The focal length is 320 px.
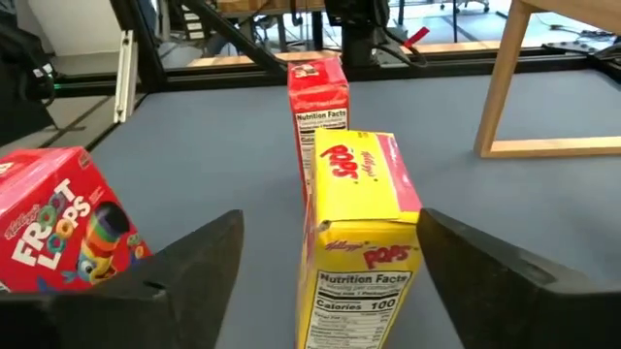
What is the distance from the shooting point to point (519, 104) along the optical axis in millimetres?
425

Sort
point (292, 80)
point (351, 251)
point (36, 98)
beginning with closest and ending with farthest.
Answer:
point (351, 251)
point (292, 80)
point (36, 98)

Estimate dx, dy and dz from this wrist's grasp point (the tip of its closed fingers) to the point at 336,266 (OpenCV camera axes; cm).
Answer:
(-0.1, 1.5, 0.3)

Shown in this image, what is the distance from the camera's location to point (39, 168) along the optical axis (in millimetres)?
160

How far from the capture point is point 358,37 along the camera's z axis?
0.499m

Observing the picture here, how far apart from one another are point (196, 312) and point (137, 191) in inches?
12.16

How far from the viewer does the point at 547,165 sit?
0.318 m

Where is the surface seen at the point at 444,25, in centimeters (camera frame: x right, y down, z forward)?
(153.9, -166.3, 355.1)

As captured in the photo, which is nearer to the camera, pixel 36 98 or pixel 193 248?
pixel 193 248

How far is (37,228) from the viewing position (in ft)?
0.490

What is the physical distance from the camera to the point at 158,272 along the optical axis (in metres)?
0.065

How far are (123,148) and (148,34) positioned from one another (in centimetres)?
22.2

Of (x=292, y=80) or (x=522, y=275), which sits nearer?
(x=522, y=275)

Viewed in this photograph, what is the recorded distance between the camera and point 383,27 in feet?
1.640

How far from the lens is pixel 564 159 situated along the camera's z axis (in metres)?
0.322

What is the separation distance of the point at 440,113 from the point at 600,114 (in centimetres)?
18.8

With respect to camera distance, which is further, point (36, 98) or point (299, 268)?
point (36, 98)

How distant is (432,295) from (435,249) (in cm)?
14.7

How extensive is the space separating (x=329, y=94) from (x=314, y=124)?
0.024 metres

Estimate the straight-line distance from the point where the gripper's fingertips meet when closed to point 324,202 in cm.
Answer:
1.0

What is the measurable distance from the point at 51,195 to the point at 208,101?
1.246 feet

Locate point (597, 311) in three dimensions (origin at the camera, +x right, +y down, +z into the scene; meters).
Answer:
(0.044, 0.021, 0.048)

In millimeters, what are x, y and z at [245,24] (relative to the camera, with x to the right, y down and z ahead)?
(-294, -685, 1458)

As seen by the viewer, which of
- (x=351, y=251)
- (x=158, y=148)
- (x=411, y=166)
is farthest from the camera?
(x=158, y=148)

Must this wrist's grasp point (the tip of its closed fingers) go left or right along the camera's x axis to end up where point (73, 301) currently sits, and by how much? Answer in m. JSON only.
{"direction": "left", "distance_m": 0.040}

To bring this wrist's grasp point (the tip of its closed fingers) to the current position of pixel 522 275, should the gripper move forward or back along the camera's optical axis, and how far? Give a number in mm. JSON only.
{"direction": "back", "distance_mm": 47}

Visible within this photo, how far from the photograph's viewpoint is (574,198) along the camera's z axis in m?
0.280
